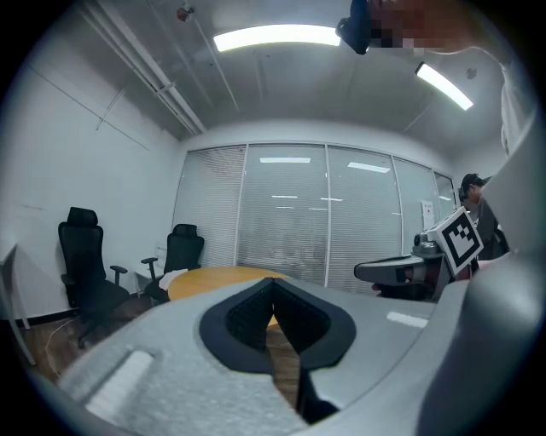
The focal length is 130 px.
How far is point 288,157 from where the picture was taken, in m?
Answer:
1.68
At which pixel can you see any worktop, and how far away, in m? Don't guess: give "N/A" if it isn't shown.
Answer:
213,278, 0.93 metres
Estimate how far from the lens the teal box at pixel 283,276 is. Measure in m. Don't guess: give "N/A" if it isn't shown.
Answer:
N/A
